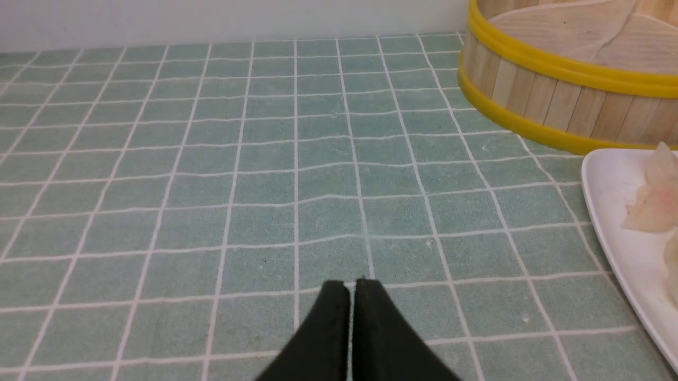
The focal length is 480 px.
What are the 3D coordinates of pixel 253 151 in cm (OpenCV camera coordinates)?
(-7.1, -3.7, 39.0)

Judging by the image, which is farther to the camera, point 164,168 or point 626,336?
point 164,168

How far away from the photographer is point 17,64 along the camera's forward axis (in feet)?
1.66

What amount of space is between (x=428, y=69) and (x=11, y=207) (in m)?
0.38

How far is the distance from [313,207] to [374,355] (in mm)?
258

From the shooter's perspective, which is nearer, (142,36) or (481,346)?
(481,346)

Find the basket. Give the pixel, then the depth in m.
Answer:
(555, 101), 0.372 m

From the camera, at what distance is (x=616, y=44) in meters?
0.45

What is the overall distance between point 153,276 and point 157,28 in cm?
34.3

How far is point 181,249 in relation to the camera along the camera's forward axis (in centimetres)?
30.9

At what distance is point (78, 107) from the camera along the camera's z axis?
44.2 cm

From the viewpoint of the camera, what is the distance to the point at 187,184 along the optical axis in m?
0.36

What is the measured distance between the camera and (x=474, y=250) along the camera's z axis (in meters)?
0.30

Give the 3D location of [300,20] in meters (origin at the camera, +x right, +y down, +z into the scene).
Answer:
(-0.046, -0.198, 0.540)

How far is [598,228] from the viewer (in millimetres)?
292

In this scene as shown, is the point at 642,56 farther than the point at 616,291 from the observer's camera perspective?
Yes

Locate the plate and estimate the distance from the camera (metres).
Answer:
(609, 191), 0.328 metres

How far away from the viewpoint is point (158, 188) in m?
0.35

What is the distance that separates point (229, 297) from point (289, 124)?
7.31 inches
